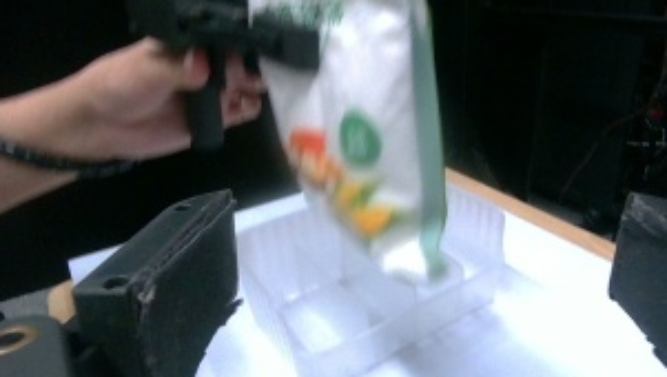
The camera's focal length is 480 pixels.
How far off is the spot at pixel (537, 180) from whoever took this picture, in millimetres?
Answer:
Approximately 1585 mm.
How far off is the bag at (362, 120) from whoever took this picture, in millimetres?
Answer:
Approximately 207 mm.
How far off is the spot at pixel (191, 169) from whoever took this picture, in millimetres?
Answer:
Approximately 1299 mm.
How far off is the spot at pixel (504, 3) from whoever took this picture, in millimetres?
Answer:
Approximately 1482 mm.
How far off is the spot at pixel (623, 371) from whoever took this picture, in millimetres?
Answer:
Approximately 373 mm.
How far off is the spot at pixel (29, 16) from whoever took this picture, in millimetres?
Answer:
Approximately 1058 mm.
